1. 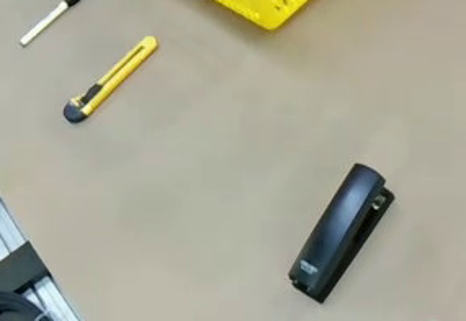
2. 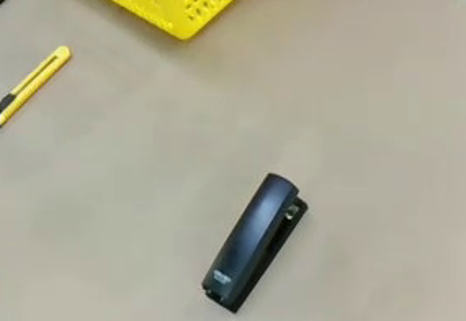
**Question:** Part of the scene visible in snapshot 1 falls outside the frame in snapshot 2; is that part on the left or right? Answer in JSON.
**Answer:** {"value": "left"}

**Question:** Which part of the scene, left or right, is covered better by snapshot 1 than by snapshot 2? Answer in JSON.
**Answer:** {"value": "left"}

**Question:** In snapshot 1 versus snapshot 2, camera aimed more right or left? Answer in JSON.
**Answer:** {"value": "left"}

